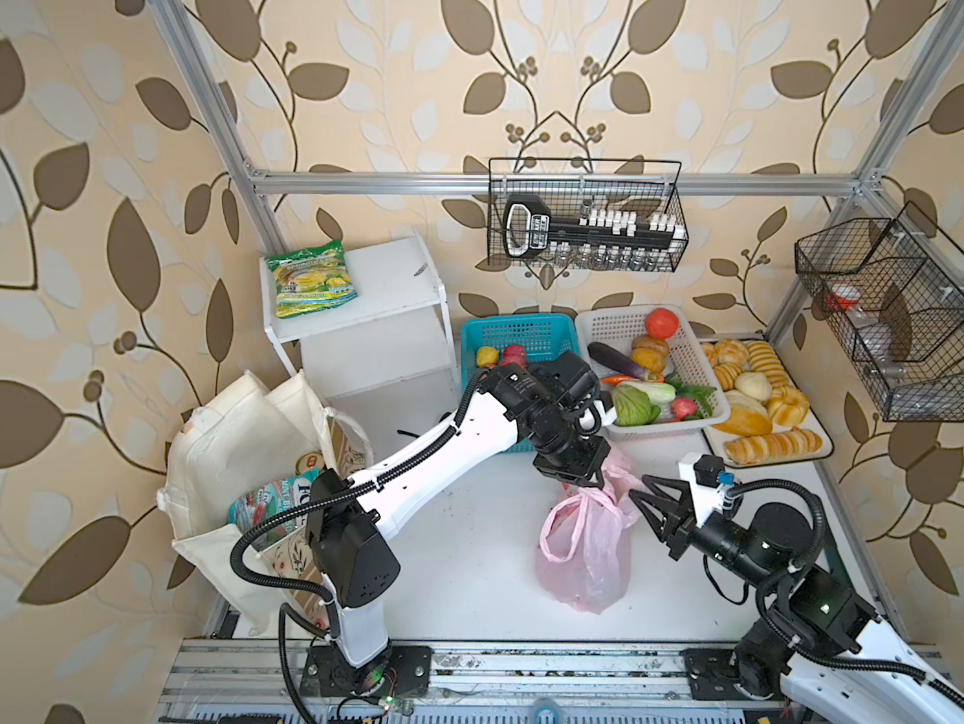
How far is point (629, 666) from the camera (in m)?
0.762
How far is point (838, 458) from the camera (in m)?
0.985
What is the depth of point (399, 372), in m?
0.942
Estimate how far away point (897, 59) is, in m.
0.785
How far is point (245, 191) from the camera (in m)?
0.934
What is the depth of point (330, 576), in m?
0.479
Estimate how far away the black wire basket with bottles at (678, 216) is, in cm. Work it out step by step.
True size ~ 20.4 cm
Endpoints: (675, 271), (680, 160)
Apparent size = sqrt((680 - 675)**2 + (271 - 160)**2) = 111 px
Focal length ~ 480 px
Distance from the camera = focal length * true size / apparent size = 480 * 20.4 / 111 = 88.2 cm
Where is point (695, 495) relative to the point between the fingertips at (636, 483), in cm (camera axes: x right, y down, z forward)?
4.9, -0.5, -9.7
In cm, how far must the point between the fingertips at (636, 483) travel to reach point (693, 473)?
11.7
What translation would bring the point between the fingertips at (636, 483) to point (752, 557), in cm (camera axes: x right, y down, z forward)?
9.9, 5.7, -13.8
